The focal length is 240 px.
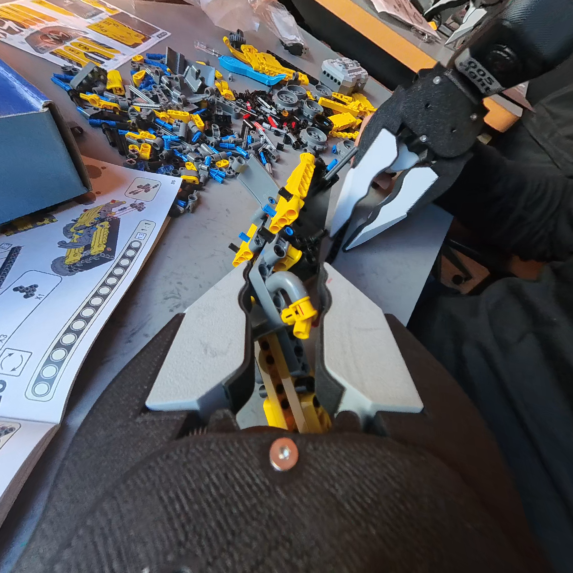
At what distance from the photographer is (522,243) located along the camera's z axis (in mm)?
338

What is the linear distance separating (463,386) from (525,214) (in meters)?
0.26

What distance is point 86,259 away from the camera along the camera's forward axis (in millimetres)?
153

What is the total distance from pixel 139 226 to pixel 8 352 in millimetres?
101

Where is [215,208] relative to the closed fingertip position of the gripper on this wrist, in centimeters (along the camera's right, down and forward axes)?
(-6.4, -5.5, 6.4)

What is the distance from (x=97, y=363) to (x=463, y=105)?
1.062 feet

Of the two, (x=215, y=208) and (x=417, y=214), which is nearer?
(x=215, y=208)

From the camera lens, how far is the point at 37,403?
4.44 inches

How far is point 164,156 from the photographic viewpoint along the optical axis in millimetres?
218

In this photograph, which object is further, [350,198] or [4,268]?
[350,198]

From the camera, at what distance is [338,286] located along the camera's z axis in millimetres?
109

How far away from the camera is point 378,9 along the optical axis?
19.46 inches

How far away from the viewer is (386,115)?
20.6cm

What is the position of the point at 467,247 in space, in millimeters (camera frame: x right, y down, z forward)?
(300, -65, 400)

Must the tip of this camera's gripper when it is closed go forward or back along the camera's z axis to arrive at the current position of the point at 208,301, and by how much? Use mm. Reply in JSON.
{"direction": "back", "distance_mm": 54}

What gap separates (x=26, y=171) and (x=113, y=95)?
0.522 feet

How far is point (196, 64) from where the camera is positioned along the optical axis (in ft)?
0.99

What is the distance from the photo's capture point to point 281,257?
0.411 ft

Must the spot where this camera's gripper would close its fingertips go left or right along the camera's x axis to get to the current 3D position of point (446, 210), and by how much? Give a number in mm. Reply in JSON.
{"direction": "right", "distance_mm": 235}

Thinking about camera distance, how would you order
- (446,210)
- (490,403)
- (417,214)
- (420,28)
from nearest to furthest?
(490,403)
(417,214)
(446,210)
(420,28)

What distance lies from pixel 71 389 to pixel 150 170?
178 millimetres

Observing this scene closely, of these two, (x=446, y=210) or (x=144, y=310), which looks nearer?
(x=144, y=310)

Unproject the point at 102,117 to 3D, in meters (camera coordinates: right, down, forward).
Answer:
(-0.167, -0.154, 0.218)

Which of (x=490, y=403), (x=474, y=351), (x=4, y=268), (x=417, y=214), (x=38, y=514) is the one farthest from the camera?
(x=417, y=214)

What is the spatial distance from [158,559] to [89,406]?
12.1 centimetres

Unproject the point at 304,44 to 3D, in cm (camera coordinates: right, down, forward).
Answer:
(3.5, -46.3, 46.0)

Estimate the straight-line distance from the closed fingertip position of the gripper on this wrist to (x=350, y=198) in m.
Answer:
0.11
